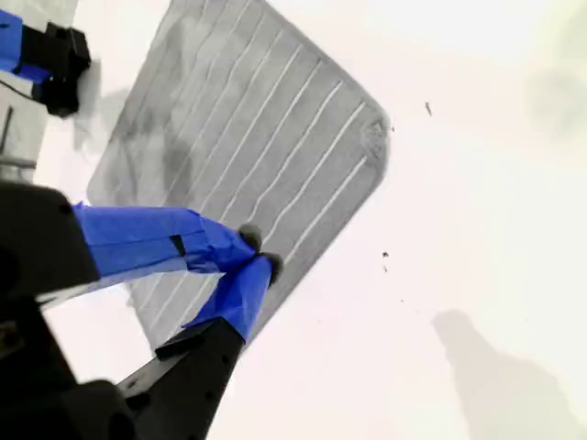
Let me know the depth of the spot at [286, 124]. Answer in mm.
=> 294 millimeters
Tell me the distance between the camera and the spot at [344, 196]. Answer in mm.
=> 258 millimeters
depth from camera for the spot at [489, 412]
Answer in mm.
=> 195 millimeters
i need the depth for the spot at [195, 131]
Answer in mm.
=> 370 millimeters
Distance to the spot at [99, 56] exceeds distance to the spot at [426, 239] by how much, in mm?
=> 312 millimeters
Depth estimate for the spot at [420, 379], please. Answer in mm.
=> 218 millimeters
